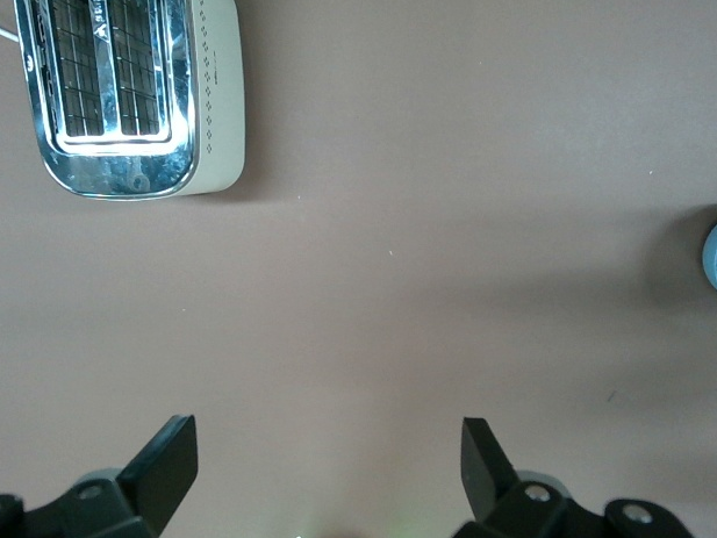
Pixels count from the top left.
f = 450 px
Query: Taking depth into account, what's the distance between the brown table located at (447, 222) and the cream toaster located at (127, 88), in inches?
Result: 15.2
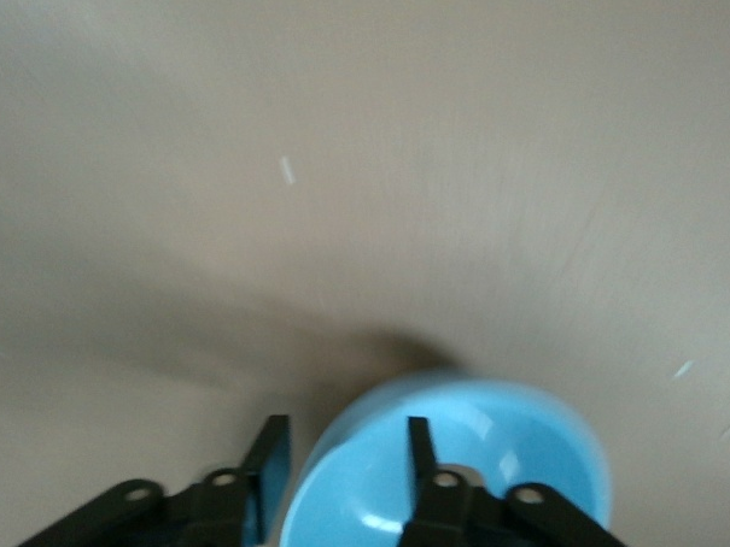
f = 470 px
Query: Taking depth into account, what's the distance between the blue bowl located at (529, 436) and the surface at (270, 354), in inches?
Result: 4.4
